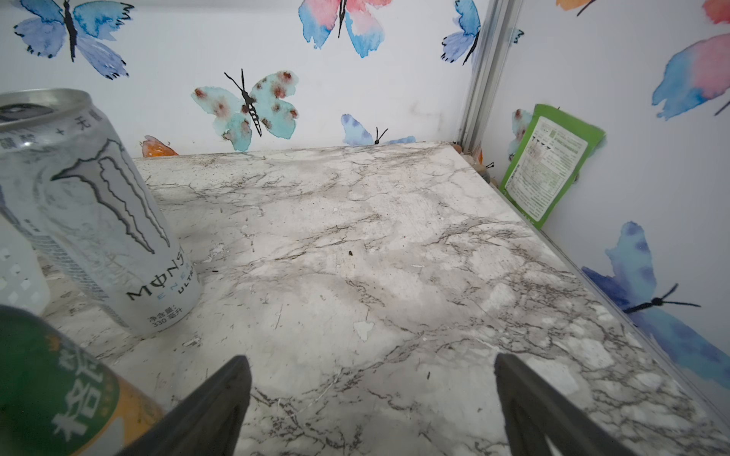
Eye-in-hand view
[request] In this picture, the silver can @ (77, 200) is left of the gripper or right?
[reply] left
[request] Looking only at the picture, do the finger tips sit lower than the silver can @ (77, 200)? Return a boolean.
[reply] True
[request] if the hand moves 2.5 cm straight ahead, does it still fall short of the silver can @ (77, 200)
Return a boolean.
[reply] True
